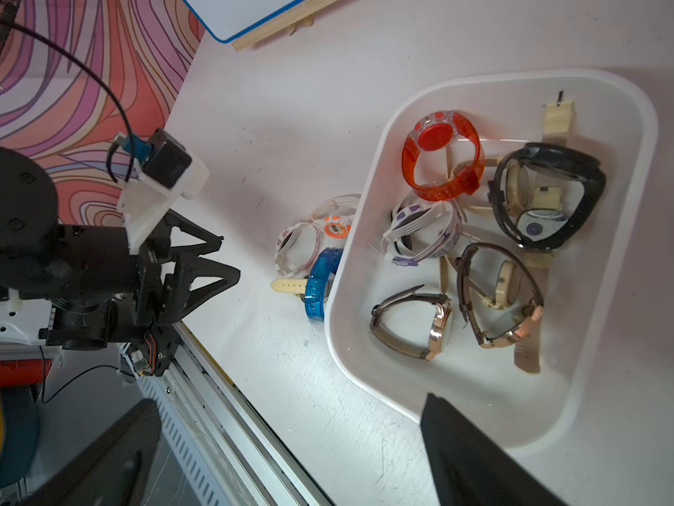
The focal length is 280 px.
> For alignment with the white storage box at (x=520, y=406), is a rightward move of the end effector required?
yes
> Along the direction of approach, how far does the white storage box lie ahead of the tips?
That'd be 77 mm.
